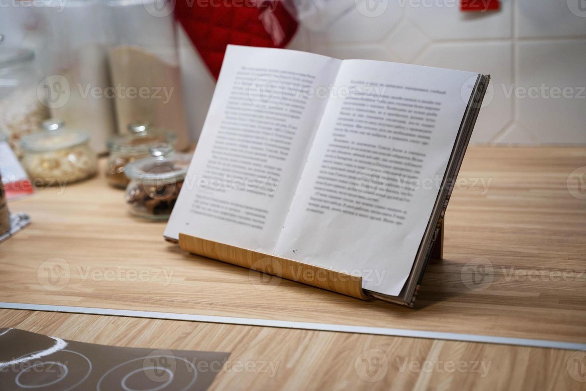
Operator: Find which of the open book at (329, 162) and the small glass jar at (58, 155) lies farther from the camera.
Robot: small glass jar
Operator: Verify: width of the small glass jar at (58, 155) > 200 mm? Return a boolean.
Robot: False
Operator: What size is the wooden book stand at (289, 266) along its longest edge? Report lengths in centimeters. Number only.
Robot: 23.7
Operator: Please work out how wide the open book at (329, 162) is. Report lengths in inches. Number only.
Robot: 9.7
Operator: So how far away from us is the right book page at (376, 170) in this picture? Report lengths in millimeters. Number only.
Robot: 766
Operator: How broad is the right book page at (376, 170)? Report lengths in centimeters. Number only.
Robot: 11.7
